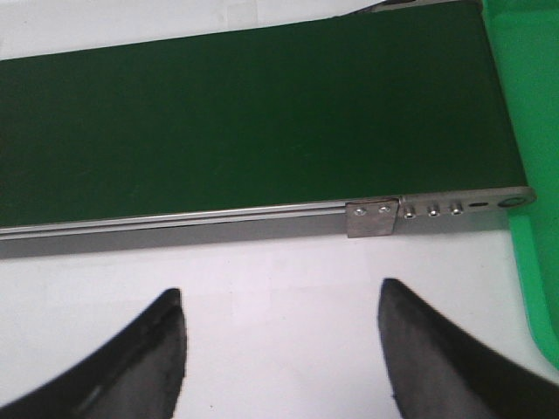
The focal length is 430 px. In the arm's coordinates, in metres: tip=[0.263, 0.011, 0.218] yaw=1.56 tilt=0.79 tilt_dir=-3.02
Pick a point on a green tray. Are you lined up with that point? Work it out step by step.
Green tray: pixel (522, 26)
Spot straight below the gripper: (327, 365)
Gap right in the image ≈ 0.191 m
Gap up in the image ≈ 0.279 m
Image right, in the arm's axes = (cos(yaw), sin(yaw)) = (cos(1.56), sin(1.56)) = (0.011, 1.000)
Image up, in the arm's axes = (-sin(yaw), cos(yaw)) = (-1.000, 0.011)
Move = gap right × image right + gap up × image up = 0.191 × (0.011, 1.000) + 0.279 × (-1.000, 0.011) = (-0.277, 0.194) m
Goal = tip + move = (0.263, 0.011) + (-0.277, 0.194) = (-0.014, 0.205) m
Distance to move = √((-0.277)² + 0.194²) = 0.338 m
Lined up (within 0.02 m)? 0.338 ≥ 0.02, so no
